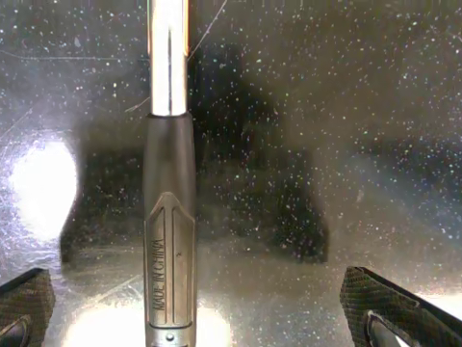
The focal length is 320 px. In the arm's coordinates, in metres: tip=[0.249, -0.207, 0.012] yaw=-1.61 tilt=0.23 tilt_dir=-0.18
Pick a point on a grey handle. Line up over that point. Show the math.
Grey handle: at (170, 240)
Spot straight below the gripper: (198, 268)
Error right in the picture ≈ -0.008 m
Error up in the picture ≈ 0.012 m
Picture right, in the arm's axes = (cos(yaw), sin(yaw)) = (cos(-1.61), sin(-1.61)) = (-0.039, -0.999)
Picture up, in the arm's axes = (-sin(yaw), cos(yaw)) = (0.999, -0.039)
Move = error right × picture right + error up × picture up = -0.008 × (-0.039, -0.999) + 0.012 × (0.999, -0.039) = (0.012, 0.008) m
New position = tip + move = (0.249, -0.207) + (0.012, 0.008) = (0.261, -0.199) m
Distance to move = √(0.012² + 0.008²) = 0.014 m
Lined up before moving (within 0.02 m)? 0.014 < 0.02, so yes
